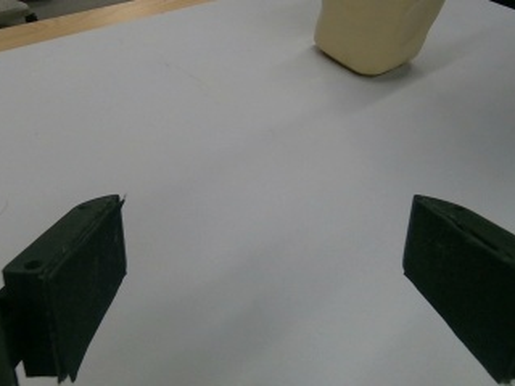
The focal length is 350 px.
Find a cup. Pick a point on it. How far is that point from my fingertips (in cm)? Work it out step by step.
Where the fingertips would meet: pixel (257, 216), depth ≈ 11.4 cm
Cup: pixel (375, 31), depth ≈ 28.2 cm
Ahead = object depth − fingertip depth = 28.2 − 11.4 = 16.8 cm
Right of the fingertips ≈ 11.1 cm
Down from the fingertips ≈ -13.9 cm
Distance = √(ahead² + right² + down²) = √(16.8² + 11.1² + (-13.9)²) = 24.5 cm
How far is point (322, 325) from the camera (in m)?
0.17
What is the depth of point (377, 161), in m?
0.24
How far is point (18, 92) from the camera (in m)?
0.28
